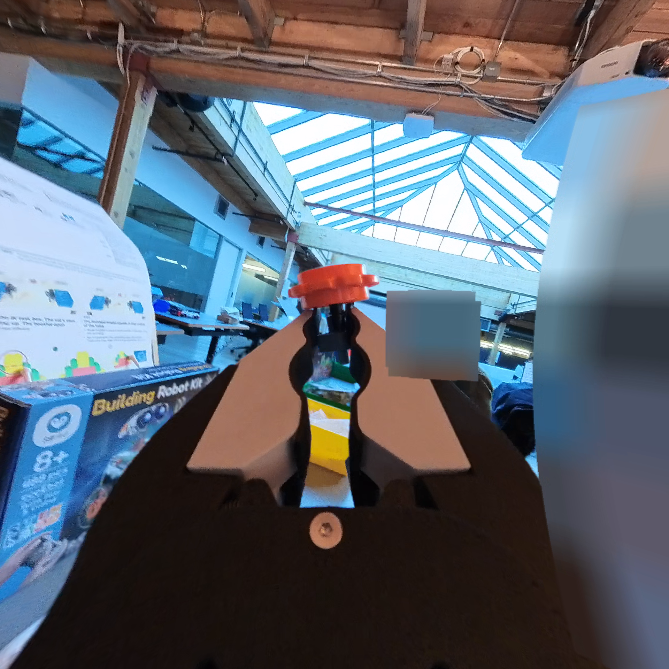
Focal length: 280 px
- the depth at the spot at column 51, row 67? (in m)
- roughly 2.90 metres
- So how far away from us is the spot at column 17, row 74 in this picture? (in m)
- roughly 2.86 metres
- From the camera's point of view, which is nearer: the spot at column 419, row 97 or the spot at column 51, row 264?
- the spot at column 51, row 264
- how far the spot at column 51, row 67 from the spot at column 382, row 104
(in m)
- roughly 3.49 metres
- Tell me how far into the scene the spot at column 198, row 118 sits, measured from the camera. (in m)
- roughly 4.08 metres
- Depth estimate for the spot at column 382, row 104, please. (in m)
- roughly 2.28 metres
